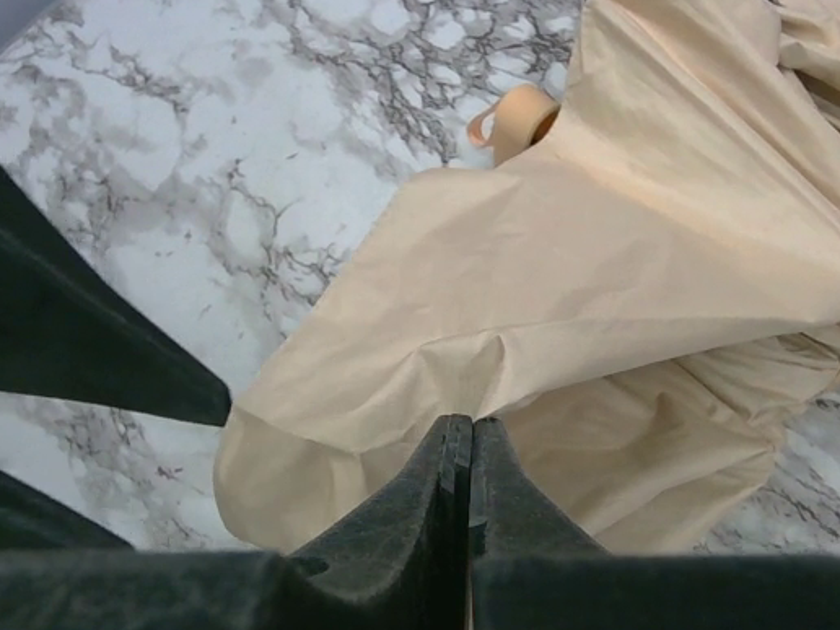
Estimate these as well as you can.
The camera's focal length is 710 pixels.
Input: In the direction the gripper is pointing, how far off is the fabric at [684, 225]? Reply in plain English.
Output: About 8.0 centimeters along the axis.
Input: In the direction the gripper is pointing, how far off is the peach knob at [520, 113]? Reply in plain English.
Output: About 18.9 centimeters along the axis.
Input: Is the peach knob at [520, 113] leftward or rightward of the gripper? Reply in plain English.
Output: Right, judging by the image.
Input: From the jaws, how far left or right is the fabric at [684, 225]? Reply in plain English.
Output: Approximately 6.0 centimeters to the right.
